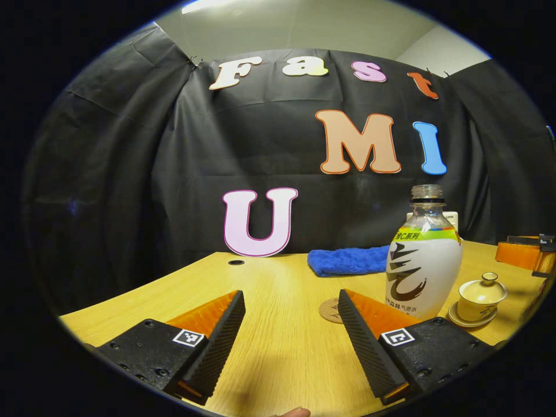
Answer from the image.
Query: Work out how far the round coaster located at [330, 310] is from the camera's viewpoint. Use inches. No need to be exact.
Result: around 11 in
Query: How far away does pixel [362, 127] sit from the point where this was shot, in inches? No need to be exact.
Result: around 25 in
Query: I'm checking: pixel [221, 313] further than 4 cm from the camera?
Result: yes
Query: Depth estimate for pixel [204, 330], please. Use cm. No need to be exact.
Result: around 8 cm
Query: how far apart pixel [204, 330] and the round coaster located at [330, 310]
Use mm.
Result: around 274 mm
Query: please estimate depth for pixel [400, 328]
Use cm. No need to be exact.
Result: around 7 cm
